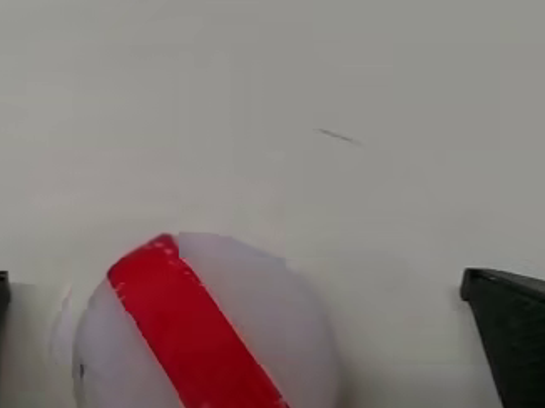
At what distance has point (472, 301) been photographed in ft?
0.302

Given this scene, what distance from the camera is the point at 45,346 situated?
9.0cm

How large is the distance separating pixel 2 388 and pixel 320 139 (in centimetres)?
6.5

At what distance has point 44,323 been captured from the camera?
9.1 cm

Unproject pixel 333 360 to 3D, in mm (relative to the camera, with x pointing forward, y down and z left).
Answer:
(89, 21, -8)

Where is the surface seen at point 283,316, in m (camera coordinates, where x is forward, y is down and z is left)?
(0.087, 0.015, -0.001)

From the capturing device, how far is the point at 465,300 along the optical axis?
0.102 meters

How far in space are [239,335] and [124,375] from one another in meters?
0.015

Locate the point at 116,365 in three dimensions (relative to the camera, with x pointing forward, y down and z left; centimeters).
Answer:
(8.0, 2.0, 2.0)

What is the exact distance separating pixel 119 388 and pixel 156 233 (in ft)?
0.089

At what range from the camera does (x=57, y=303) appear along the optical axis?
93mm

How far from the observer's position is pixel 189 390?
0.078m

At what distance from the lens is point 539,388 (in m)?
0.086

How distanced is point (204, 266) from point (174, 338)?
12 millimetres

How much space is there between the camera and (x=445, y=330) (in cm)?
10.1

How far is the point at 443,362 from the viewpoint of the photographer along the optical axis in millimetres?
99

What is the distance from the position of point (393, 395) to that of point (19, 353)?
53mm
